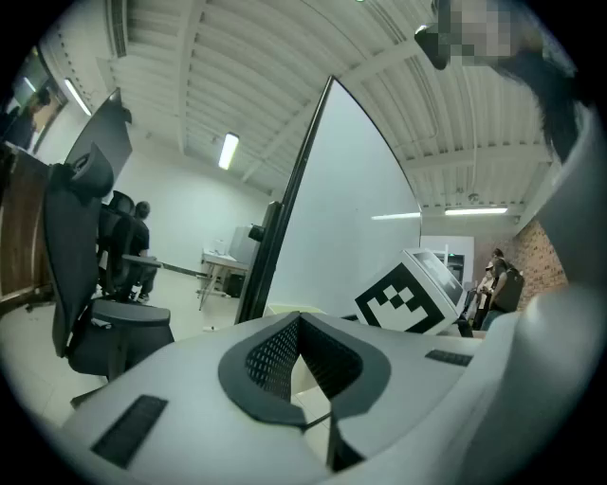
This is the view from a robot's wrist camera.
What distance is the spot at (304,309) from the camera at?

Approximately 0.354 m

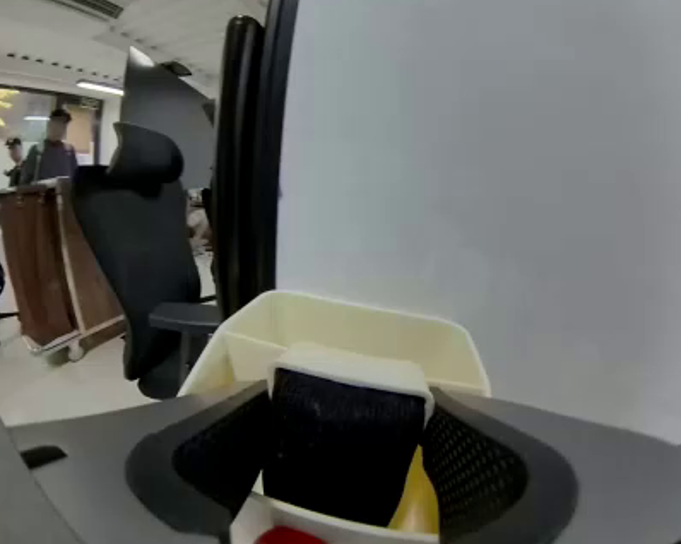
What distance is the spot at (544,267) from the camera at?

Approximately 0.120 m

